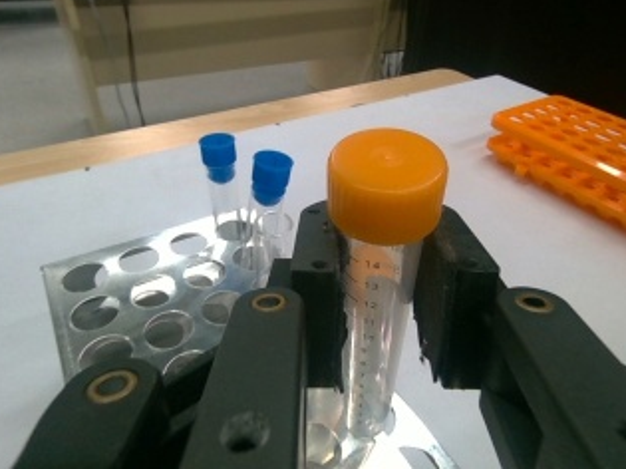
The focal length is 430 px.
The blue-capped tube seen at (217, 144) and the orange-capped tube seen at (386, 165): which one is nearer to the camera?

Pretty sure it's the orange-capped tube.

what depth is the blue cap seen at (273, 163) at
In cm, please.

Close to 17 centimeters.

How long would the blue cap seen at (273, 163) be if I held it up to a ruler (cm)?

Around 2 centimeters, longest side.

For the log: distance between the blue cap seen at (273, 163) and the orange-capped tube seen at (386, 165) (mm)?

About 95 millimeters apart.

